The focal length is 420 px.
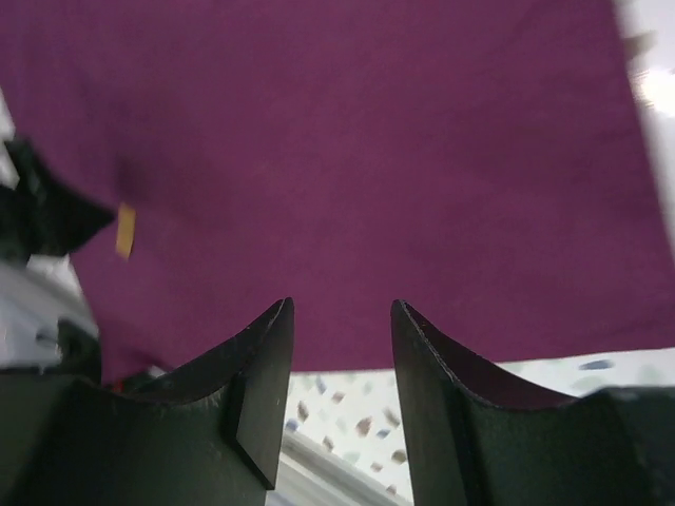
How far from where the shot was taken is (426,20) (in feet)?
0.815

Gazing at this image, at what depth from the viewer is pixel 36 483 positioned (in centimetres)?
3.1

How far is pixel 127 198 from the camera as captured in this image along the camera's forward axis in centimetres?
43.8

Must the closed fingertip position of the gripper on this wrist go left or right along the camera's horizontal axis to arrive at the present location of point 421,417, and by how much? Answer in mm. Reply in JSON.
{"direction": "right", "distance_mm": 19}

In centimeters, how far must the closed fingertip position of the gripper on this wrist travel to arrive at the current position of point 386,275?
16.5

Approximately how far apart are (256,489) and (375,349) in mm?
250

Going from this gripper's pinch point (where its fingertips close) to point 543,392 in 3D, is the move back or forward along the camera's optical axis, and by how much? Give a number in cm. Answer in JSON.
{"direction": "back", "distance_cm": 7.8}

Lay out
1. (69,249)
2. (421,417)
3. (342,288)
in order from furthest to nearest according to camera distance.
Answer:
(69,249), (342,288), (421,417)

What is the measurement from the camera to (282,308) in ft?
0.437

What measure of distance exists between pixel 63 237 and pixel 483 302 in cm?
34.6

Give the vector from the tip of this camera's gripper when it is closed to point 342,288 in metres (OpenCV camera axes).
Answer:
(-0.002, 0.005, 0.184)

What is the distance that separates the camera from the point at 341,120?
0.294 metres

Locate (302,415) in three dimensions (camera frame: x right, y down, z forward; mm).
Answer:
(-43, 153, 404)

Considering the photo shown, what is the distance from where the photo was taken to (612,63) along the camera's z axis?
21.2cm

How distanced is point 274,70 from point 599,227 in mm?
245

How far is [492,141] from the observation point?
0.250 m

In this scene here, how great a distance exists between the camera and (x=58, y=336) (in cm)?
59.1

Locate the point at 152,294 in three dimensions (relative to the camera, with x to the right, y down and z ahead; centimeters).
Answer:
(-21.7, 3.9, 46.4)

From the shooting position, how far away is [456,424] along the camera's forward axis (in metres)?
0.067

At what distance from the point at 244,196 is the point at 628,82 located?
0.910 ft

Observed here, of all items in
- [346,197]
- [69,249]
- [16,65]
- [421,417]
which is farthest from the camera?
[16,65]

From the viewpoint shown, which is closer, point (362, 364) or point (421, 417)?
point (421, 417)

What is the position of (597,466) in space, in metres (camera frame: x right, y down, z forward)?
(0.022, 0.018, 0.036)

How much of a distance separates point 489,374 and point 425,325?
36 mm

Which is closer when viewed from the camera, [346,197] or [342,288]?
[346,197]

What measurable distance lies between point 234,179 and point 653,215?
29.9 centimetres

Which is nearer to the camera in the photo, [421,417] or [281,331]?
[421,417]
